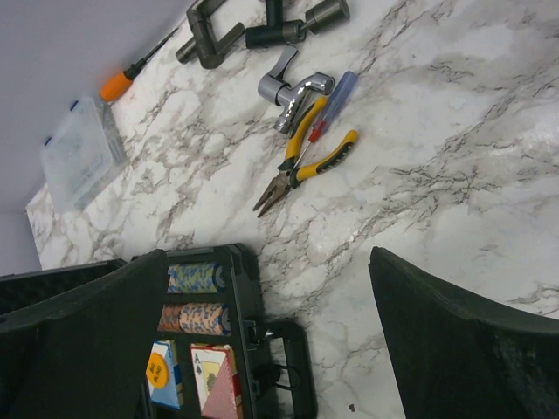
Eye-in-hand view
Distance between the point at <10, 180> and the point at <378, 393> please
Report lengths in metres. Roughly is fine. That's roughly 0.82 m.
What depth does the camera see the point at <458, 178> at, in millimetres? It's roughly 318 mm from the lens.
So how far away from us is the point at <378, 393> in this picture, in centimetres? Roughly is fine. 37 cm or so.
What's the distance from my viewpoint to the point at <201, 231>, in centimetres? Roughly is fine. Close to 50 cm.
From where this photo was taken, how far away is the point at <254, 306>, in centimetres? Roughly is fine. Maybe 43 cm.
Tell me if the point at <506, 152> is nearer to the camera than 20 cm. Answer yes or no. No.
